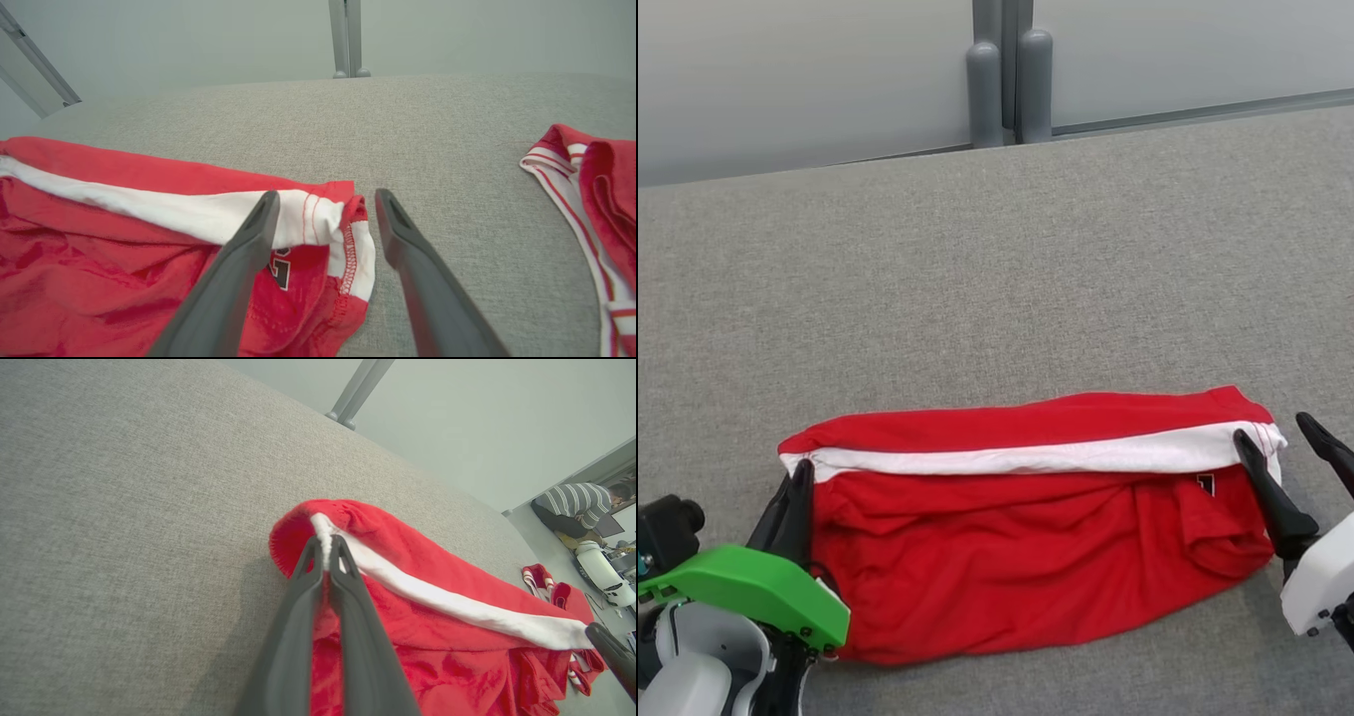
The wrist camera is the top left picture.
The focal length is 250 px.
**Depth of the surface at (588, 197) from the viewer?**
Around 0.144 m.

**I'm checking: the surface at (505, 322) further than 0.05 m from the camera?**
yep

**please estimate depth for the surface at (300, 35)**
Maybe 0.612 m.

**Distance of the surface at (543, 130) from the lens?**
Approximately 0.213 m.

**Quick one: how much further out is the surface at (559, 59) than the surface at (517, 145)?**
Around 0.347 m, I think.

**What is the distance between the camera and the surface at (335, 139)?**
Close to 0.239 m.

**Based on this photo, what's the distance between the surface at (559, 59) and the surface at (543, 130)?**
~0.559 m

